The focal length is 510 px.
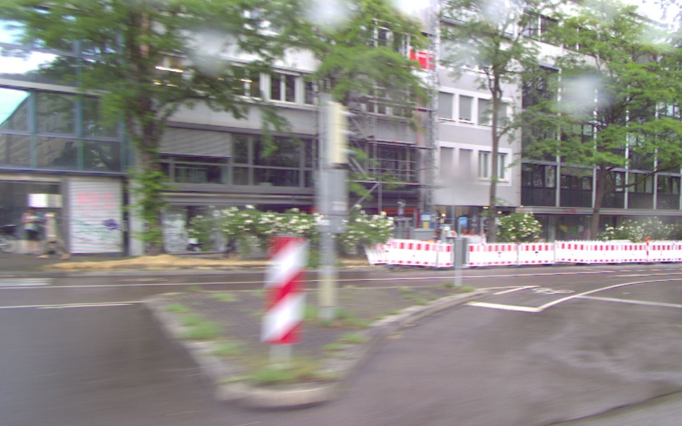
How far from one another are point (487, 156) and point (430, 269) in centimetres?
1338

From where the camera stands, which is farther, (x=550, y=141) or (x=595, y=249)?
(x=550, y=141)

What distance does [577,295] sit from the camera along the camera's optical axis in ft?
38.8

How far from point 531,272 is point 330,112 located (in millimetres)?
18803

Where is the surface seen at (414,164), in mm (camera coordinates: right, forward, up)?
(3894, 26528, 2410)

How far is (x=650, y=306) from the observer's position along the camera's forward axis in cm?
1039

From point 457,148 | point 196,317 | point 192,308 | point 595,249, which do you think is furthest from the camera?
point 457,148

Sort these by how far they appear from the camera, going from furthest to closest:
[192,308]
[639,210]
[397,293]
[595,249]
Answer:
[639,210] > [595,249] > [397,293] > [192,308]

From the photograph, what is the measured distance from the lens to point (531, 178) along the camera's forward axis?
4090 centimetres

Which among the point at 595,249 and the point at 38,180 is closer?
the point at 38,180

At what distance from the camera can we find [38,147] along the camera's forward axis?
20011 mm

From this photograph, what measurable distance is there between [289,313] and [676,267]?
30.1 meters

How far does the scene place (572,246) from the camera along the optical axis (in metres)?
24.5

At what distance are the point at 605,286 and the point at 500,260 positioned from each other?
872cm

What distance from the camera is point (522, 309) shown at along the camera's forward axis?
32.0 ft

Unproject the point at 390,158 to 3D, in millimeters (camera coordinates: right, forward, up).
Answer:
(3090, 31689, 3254)

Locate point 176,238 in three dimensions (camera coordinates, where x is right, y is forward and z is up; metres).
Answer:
(-7.34, 23.06, -1.10)

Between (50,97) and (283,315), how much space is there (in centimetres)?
2126

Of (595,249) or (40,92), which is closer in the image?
(40,92)

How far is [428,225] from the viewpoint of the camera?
79.9ft

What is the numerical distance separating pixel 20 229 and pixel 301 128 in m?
13.7

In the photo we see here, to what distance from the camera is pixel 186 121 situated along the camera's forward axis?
74.1 feet

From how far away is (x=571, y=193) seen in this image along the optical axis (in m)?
35.9
